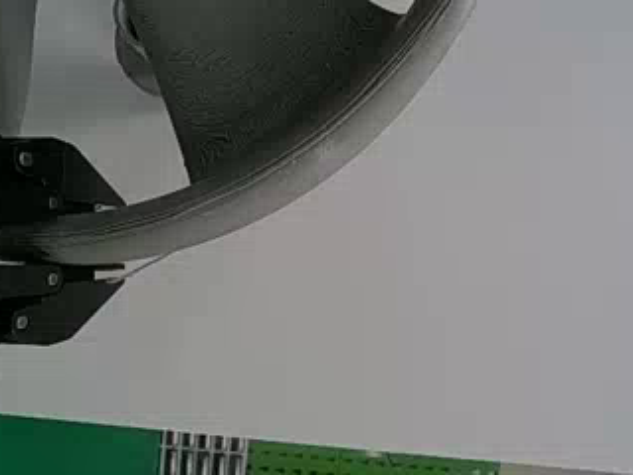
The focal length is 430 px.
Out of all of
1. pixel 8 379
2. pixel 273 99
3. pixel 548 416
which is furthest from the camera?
pixel 548 416

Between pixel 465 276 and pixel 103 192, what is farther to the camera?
pixel 465 276

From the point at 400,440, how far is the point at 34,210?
1.124ft

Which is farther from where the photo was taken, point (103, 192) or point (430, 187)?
point (430, 187)

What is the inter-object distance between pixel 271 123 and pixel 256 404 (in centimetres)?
28.7

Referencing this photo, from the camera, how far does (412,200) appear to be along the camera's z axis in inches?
14.03

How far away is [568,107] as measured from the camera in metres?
0.363

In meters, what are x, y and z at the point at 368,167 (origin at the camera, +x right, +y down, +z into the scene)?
(0.042, -0.058, 0.353)

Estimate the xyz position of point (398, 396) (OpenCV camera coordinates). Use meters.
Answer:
(0.069, 0.135, 0.362)

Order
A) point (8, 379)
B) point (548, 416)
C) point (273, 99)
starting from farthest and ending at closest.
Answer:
point (548, 416)
point (8, 379)
point (273, 99)

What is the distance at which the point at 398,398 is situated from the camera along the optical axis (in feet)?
1.189

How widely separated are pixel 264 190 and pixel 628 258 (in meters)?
0.383

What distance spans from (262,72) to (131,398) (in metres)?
0.316

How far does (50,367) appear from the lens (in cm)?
34.0

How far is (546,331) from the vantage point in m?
0.369

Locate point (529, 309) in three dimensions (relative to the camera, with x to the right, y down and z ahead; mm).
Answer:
(179, 61, 368)

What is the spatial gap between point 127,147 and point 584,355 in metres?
0.420

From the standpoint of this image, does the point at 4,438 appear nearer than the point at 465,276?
No

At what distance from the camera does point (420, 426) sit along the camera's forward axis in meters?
0.364

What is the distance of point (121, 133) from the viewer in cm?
33.5

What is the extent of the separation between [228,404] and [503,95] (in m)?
0.343

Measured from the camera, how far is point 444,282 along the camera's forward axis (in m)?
0.361

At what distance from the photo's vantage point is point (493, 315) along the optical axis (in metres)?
0.365
